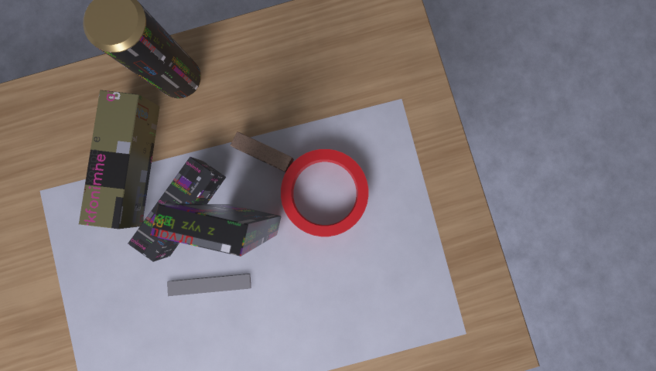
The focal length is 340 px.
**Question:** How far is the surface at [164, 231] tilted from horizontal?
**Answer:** 0 degrees

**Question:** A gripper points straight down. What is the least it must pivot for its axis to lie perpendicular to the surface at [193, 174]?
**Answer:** 0 degrees

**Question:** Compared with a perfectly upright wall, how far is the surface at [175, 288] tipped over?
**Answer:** 90 degrees

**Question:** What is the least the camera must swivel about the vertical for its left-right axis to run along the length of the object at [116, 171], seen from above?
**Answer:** 83 degrees

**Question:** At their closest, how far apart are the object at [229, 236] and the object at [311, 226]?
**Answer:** 0.009 m

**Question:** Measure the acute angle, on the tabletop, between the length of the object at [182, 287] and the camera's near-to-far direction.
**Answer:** 85 degrees

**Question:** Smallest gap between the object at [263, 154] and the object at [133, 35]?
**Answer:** 0.078 m

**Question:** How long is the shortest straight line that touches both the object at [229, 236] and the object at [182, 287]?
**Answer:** 0.051 m

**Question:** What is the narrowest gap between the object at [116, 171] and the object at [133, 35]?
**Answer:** 0.016 m

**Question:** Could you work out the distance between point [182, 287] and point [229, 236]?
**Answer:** 0.208 m

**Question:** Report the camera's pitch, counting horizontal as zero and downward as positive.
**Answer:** 87 degrees

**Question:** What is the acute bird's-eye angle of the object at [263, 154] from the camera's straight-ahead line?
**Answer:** 64 degrees

